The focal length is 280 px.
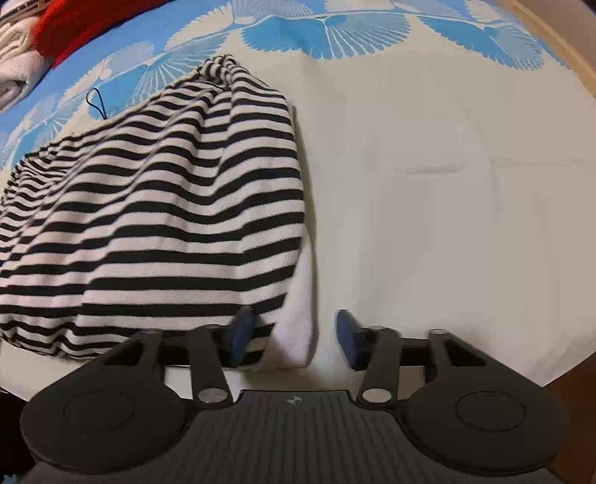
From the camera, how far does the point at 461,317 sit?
166 millimetres

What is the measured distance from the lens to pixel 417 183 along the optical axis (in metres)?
0.202

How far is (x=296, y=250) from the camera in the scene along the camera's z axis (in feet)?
0.567

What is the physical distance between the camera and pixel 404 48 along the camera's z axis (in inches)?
10.86

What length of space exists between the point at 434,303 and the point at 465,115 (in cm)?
19.8

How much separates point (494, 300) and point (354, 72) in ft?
0.882

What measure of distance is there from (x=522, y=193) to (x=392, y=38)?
0.888ft

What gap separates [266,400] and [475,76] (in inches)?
15.33

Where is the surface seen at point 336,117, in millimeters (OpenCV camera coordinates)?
(35, -122, 237)

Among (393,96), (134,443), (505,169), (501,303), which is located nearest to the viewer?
(134,443)

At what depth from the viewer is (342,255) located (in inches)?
7.50

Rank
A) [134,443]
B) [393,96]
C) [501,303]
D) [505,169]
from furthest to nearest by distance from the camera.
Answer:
[393,96] > [505,169] > [501,303] > [134,443]

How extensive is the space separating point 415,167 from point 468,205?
0.177 ft

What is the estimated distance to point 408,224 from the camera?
19.2 centimetres

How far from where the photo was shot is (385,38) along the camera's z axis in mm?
289

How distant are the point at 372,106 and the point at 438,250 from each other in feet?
0.499

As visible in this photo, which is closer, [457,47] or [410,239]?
[410,239]

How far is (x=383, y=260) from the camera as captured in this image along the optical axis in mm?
186

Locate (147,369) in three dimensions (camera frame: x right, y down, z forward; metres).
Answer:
(-0.040, 0.033, 0.062)

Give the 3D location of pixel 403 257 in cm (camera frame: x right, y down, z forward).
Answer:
(7.3, 0.6, 18.5)

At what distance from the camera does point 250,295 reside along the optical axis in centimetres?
16.7

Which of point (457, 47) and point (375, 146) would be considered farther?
point (457, 47)

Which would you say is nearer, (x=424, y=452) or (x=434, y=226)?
(x=424, y=452)
